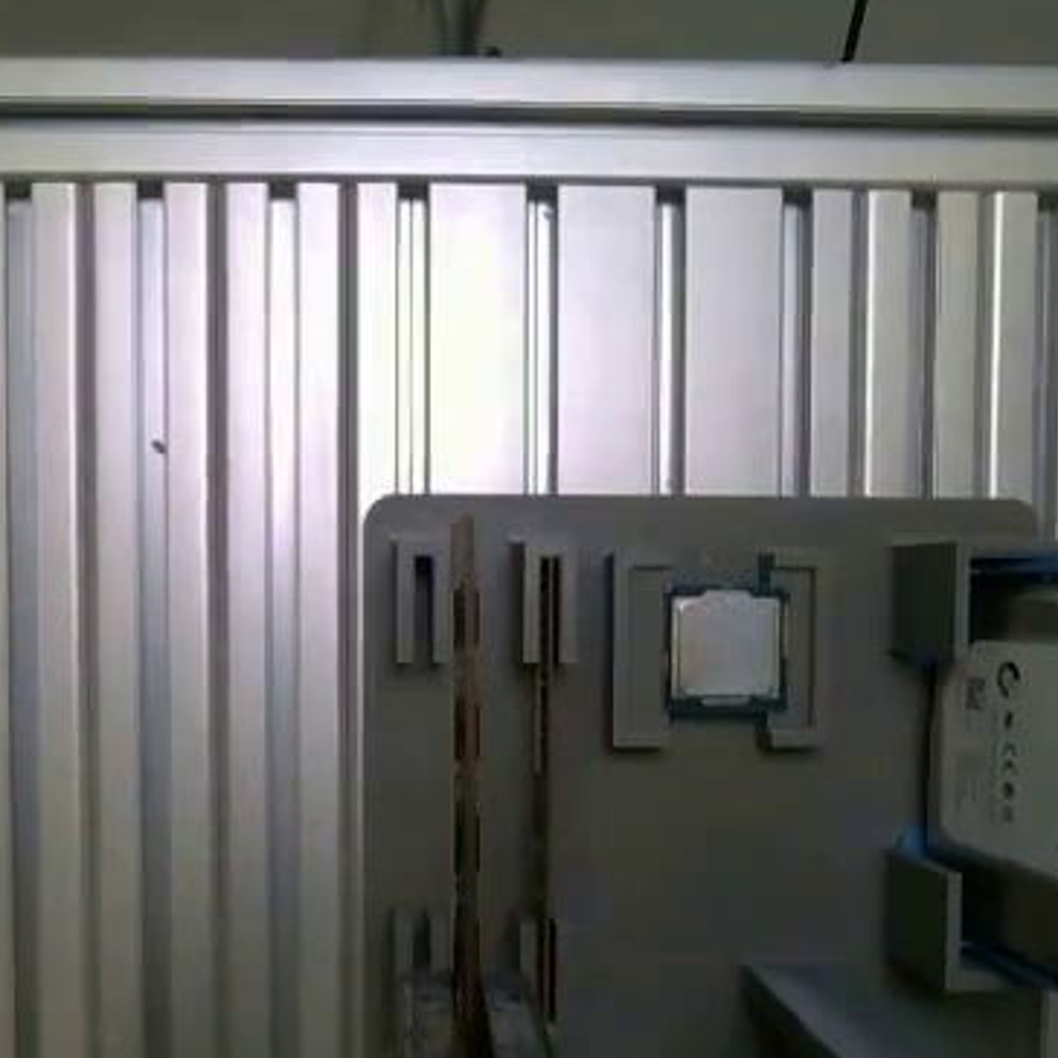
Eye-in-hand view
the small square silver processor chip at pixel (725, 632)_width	0.033 m
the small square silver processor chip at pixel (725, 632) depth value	0.334 m
